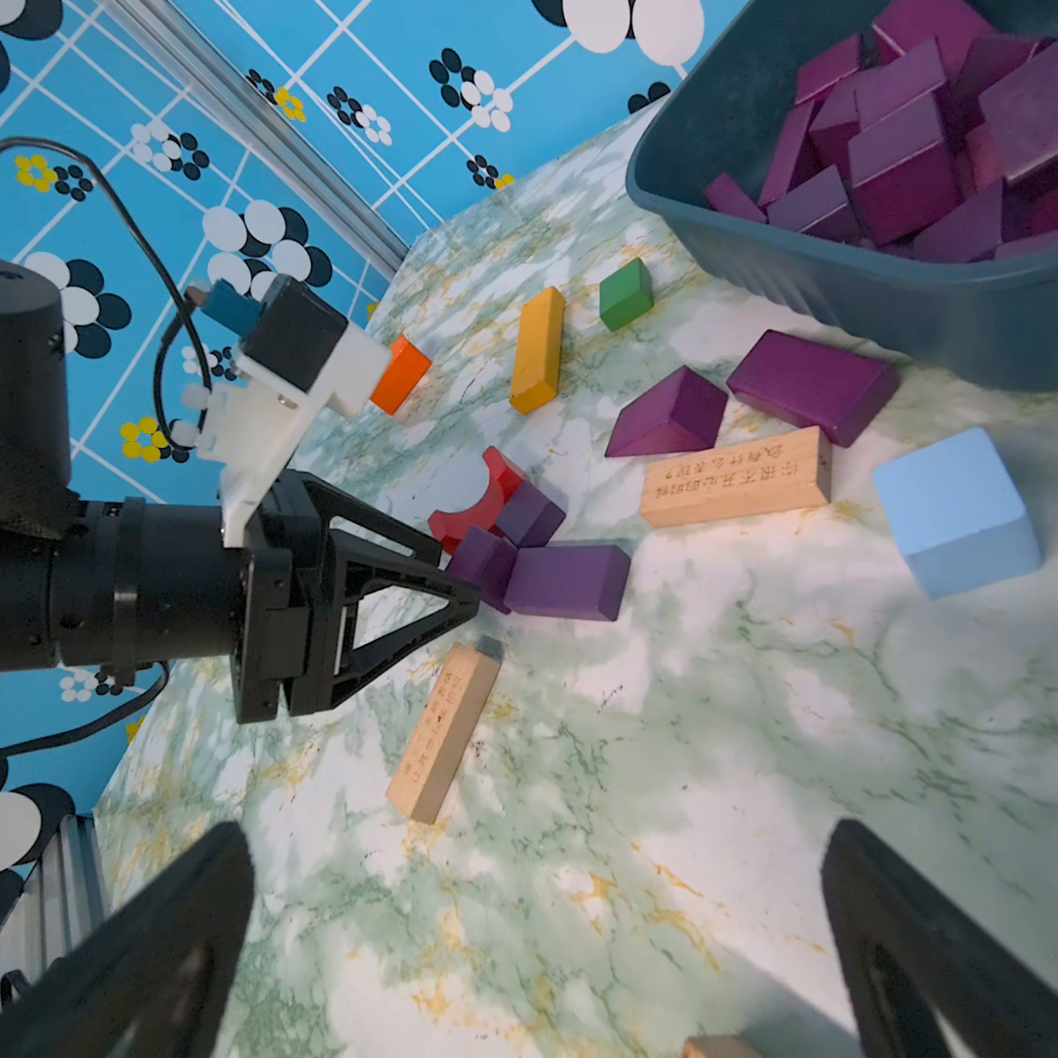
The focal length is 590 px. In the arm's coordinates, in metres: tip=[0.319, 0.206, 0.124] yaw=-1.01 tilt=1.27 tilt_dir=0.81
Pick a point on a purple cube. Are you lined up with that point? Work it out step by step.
Purple cube: pixel (825, 387)
Going straight down, the gripper lands at: (784, 946)
Offset right in the image: about 0.068 m
Offset up in the image: about 0.156 m
Image right, in the arm's axes = (cos(yaw), sin(yaw)) = (cos(-1.01), sin(-1.01)) = (0.532, -0.847)
Image up, in the arm's axes = (-sin(yaw), cos(yaw)) = (0.847, 0.532)
Move = offset right * image right + offset up * image up = 0.068 * (0.532, -0.847) + 0.156 * (0.847, 0.532) = (0.168, 0.025) m
New position = tip + move = (0.319, 0.206) + (0.168, 0.025) = (0.487, 0.231) m
Distance to move = sqrt(0.168^2 + 0.025^2) = 0.170 m
Lined up (within 0.02 m)? 0.170 >= 0.02, so no
